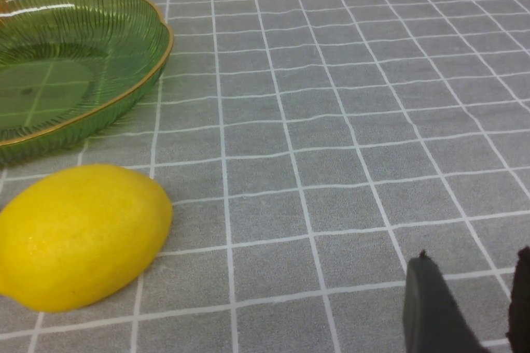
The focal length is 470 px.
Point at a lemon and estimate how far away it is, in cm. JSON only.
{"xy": [80, 230], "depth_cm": 21.3}
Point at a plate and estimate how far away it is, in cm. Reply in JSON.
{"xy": [61, 47], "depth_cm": 43.9}
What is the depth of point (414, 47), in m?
0.45
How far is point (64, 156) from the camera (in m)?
0.33
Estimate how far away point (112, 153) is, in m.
0.33
